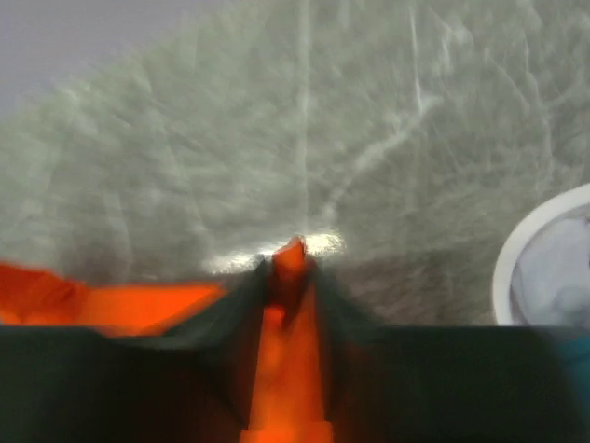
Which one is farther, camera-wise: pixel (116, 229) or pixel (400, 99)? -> Pixel (116, 229)
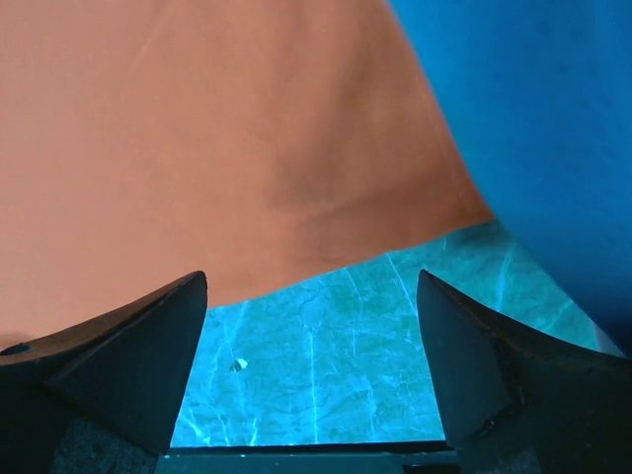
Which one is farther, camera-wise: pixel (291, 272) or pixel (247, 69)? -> Pixel (291, 272)
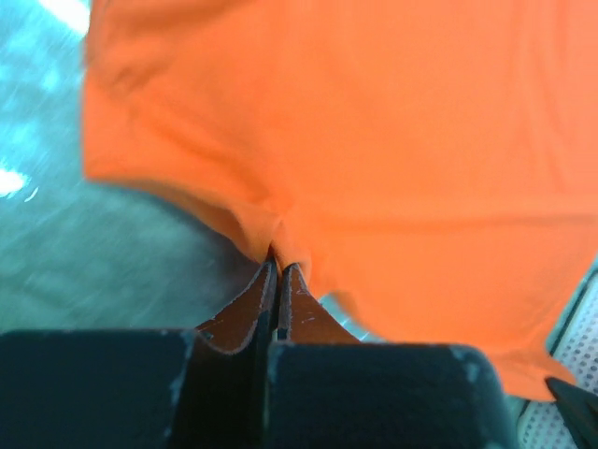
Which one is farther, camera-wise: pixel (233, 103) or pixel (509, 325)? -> Pixel (509, 325)
